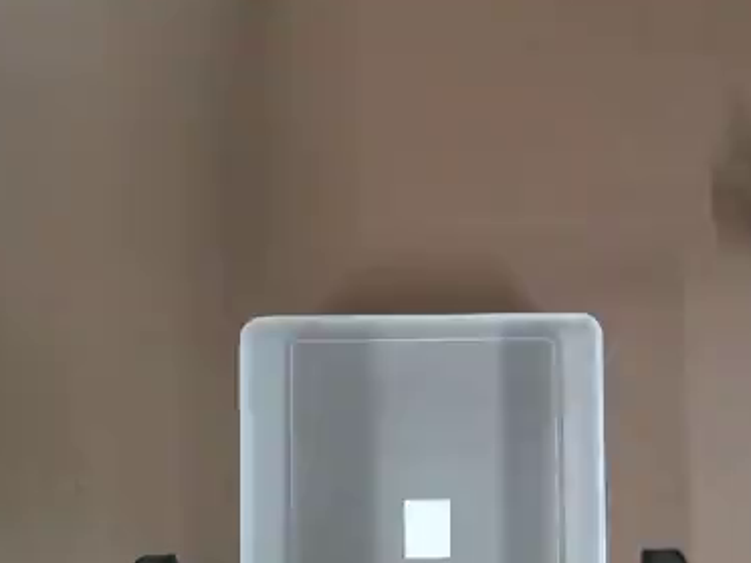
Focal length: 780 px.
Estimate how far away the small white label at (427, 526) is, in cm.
59.8
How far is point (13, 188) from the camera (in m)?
0.61
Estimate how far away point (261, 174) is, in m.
0.62
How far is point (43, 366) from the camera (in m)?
0.60
